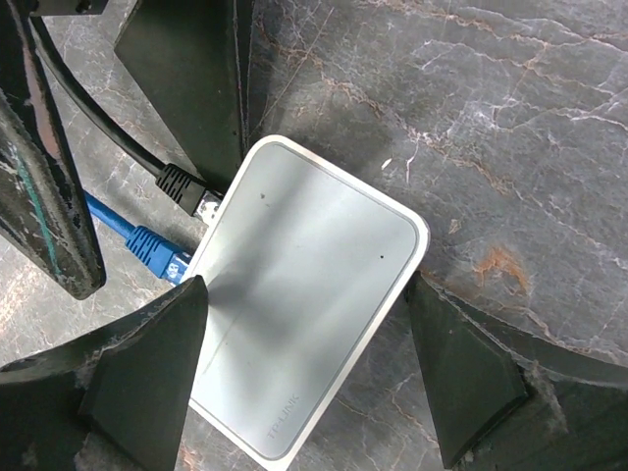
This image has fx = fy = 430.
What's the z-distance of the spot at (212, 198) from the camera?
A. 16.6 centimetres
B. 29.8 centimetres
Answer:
A
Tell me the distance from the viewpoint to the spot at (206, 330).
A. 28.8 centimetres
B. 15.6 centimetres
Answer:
B
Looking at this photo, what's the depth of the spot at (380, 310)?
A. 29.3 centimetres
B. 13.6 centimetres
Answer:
B
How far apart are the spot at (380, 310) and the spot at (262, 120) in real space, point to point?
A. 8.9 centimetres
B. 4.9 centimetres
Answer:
A
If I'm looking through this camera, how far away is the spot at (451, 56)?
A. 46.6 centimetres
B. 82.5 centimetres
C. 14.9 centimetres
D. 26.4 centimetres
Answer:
C
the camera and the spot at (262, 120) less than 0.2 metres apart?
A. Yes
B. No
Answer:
A
